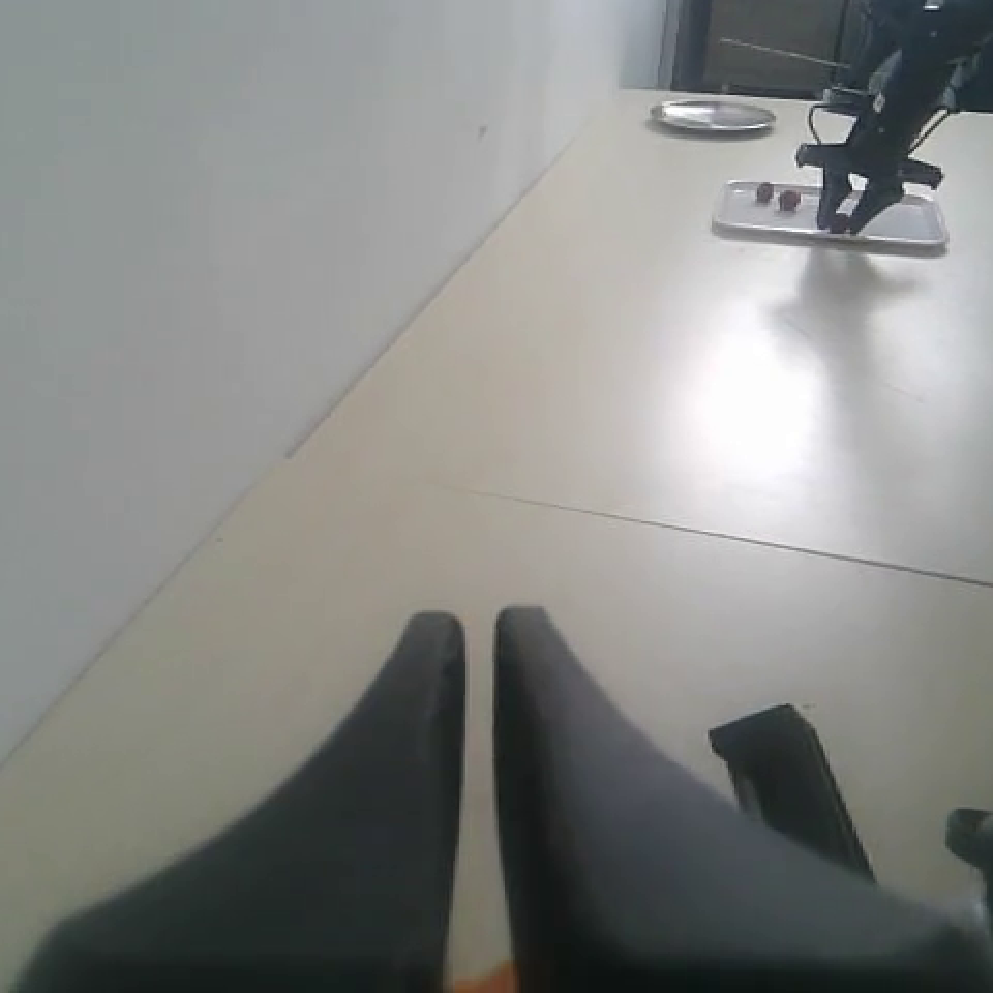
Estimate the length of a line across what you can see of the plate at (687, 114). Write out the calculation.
Actual span ≈ 18.3 cm
Opposite edges: (652, 116), (774, 116)
Span in pixels = 774 − 652 = 122 px
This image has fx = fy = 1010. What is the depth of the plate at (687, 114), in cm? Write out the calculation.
Distance = focal length × actual span / span in pixels = 1010 × 18.3 / 122 = 151.5 cm
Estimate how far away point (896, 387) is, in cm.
81.0
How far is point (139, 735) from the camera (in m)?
0.497
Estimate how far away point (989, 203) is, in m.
1.196
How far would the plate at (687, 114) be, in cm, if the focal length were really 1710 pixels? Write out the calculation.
Distance = focal length × actual span / span in pixels = 1710 × 18.3 / 122 = 256.5 cm
